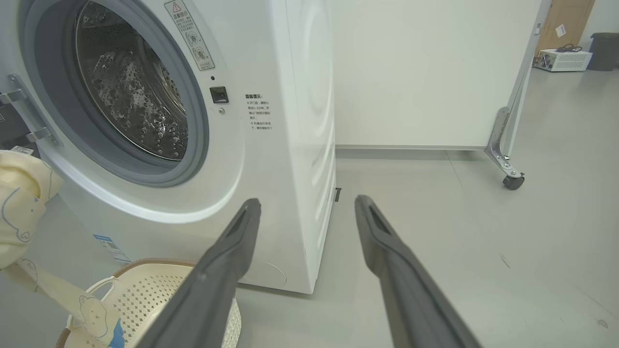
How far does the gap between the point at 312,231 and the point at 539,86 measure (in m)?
2.206

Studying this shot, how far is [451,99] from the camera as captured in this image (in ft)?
2.799

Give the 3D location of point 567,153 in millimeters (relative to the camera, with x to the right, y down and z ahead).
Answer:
(1069, -88, 953)

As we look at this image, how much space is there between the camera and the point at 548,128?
114.7 cm

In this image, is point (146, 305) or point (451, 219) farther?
point (451, 219)

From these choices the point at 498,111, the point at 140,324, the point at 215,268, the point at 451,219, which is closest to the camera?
the point at 215,268

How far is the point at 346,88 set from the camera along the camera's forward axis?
884 millimetres

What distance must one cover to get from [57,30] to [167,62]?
244mm

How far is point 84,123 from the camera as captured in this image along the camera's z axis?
44.8 cm

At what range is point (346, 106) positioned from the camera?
91.9 centimetres

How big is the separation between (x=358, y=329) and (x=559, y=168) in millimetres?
986

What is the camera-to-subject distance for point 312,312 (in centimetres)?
53.5

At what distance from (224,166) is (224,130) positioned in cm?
6.5

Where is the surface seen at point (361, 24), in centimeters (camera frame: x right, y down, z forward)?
(16.9, -48.3, 76.8)

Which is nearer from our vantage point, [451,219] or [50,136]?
[50,136]

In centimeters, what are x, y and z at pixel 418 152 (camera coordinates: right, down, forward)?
(48.9, -10.0, 107.9)

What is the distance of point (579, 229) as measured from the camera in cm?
64.0

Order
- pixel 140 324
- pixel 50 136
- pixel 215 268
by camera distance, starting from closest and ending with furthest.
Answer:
pixel 215 268 → pixel 50 136 → pixel 140 324

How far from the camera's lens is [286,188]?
14.52 inches

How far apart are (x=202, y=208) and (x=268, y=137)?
0.777 ft

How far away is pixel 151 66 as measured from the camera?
0.666m

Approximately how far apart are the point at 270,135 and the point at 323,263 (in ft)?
1.432

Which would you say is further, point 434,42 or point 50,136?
point 434,42
